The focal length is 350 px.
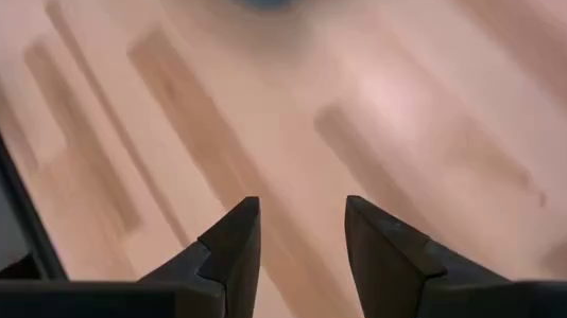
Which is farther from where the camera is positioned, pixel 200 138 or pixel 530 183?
pixel 200 138

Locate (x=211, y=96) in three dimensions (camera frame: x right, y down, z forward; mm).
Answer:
(-57, -49, 272)

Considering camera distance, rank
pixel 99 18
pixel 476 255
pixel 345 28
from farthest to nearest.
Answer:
pixel 99 18 > pixel 345 28 > pixel 476 255

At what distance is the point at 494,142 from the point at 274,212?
153 millimetres

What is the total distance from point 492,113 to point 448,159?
0.041 metres

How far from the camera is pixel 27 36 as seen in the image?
317 mm

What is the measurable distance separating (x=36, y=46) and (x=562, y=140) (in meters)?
0.430

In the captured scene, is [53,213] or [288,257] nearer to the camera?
[288,257]

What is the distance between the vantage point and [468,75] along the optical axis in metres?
0.240

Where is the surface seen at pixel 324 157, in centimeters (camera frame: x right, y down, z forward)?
(2.9, -0.1, 24.9)

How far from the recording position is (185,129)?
0.892 ft

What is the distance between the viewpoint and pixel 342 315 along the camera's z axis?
0.230 meters

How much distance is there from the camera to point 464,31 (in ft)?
0.803

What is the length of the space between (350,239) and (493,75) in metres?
0.201

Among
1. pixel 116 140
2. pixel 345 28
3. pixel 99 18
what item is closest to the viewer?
pixel 345 28

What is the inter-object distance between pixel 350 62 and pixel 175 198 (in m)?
0.168

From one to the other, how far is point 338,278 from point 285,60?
16.2cm

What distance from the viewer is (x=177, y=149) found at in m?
0.270

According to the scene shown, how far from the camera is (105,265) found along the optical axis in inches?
10.48

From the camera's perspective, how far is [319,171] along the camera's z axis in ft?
0.814

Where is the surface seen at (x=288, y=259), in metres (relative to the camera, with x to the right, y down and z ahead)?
(0.003, 0.070, 0.242)

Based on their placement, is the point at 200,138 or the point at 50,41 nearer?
the point at 200,138

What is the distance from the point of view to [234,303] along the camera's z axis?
0.069m
